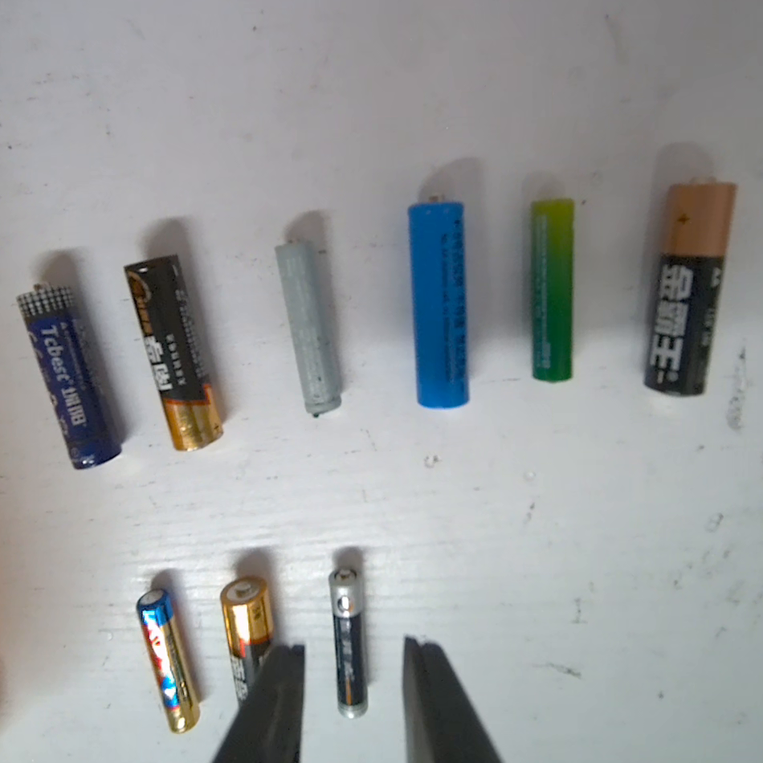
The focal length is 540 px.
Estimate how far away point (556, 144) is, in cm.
13.5
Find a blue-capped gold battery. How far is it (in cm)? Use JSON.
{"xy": [156, 610], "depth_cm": 16.2}
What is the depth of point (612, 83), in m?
0.132
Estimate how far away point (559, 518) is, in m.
0.155
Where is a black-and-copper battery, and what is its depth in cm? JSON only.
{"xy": [161, 299], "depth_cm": 13.8}
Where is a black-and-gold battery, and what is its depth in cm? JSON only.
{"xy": [246, 600], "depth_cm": 15.6}
